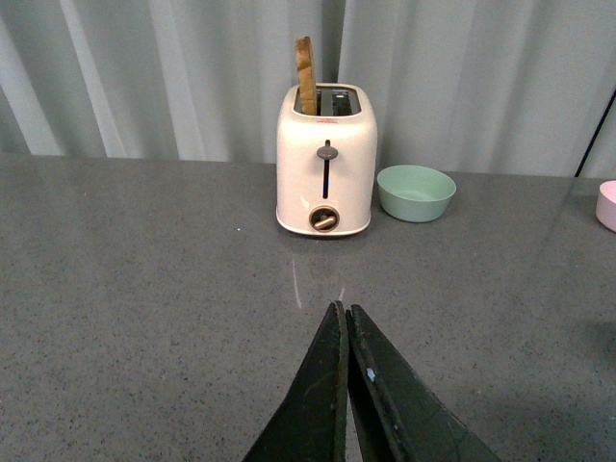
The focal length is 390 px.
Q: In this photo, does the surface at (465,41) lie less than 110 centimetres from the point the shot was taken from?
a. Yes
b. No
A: a. Yes
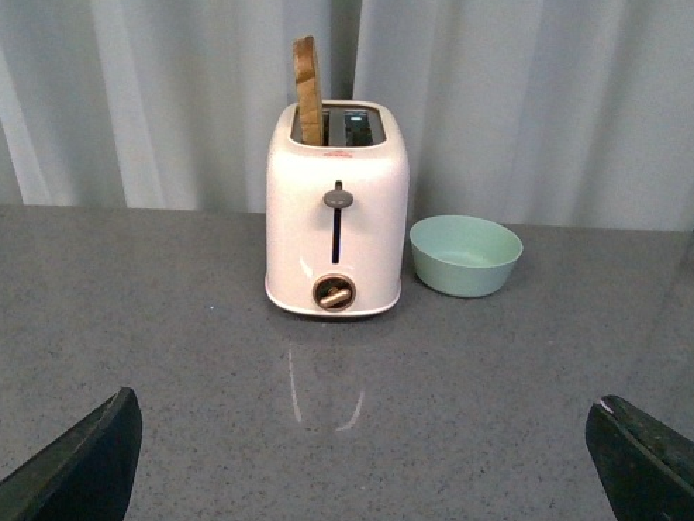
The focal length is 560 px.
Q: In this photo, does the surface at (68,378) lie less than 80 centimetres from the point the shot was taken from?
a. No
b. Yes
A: b. Yes
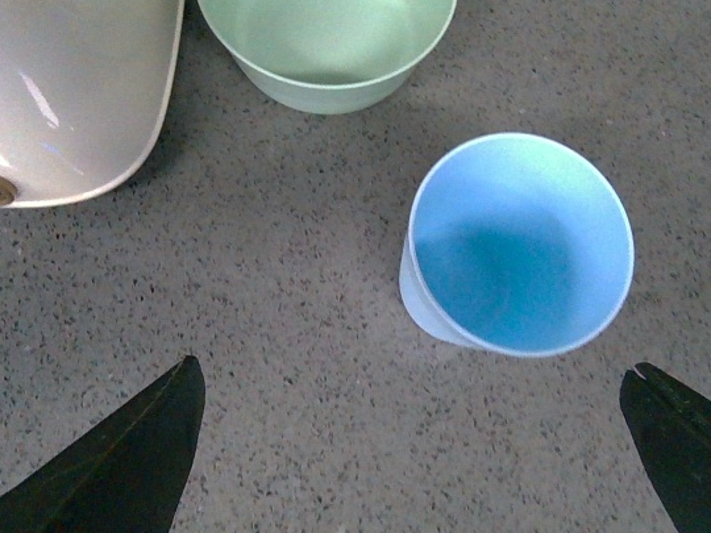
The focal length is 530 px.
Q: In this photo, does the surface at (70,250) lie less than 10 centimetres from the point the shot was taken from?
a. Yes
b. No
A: b. No
